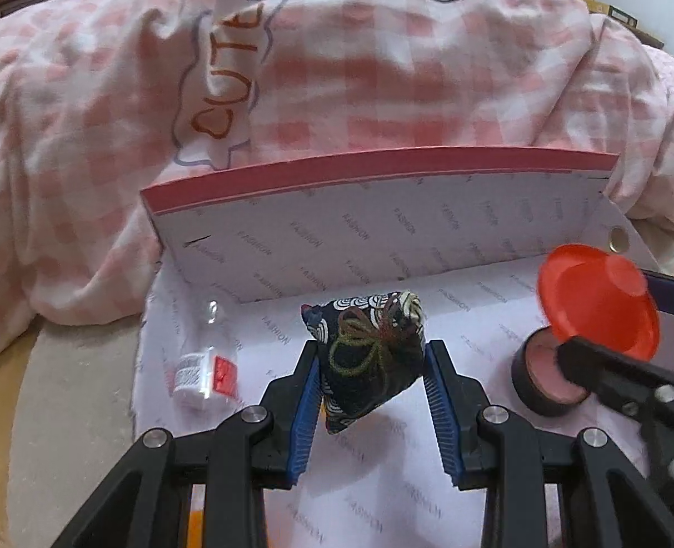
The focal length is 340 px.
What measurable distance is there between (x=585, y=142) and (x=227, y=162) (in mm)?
233

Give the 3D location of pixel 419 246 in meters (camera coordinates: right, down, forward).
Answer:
(0.047, -0.016, 0.192)

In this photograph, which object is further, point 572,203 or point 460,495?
point 572,203

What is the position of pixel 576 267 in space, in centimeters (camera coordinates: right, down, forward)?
(10.2, -0.2, 12.0)

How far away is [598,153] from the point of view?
0.15m

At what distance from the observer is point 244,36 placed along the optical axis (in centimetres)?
15.5

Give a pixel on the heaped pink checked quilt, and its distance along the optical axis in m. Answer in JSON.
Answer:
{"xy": [366, 72], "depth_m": 0.155}

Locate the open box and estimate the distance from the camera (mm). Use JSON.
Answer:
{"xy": [383, 233], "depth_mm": 180}

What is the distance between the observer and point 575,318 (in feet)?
0.35

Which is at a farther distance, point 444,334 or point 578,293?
point 444,334

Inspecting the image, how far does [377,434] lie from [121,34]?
0.25 metres

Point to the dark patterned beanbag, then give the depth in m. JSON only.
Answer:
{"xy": [369, 355], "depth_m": 0.100}

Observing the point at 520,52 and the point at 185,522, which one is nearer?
the point at 185,522

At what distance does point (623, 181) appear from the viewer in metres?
0.18

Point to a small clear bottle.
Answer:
[202,369]

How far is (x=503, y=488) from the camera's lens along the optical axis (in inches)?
2.00

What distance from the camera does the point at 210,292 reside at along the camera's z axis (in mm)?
189

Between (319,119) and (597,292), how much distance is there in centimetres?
15.6

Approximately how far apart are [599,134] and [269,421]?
25.3 centimetres

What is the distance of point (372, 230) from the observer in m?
0.18

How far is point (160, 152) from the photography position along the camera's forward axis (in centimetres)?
17.8
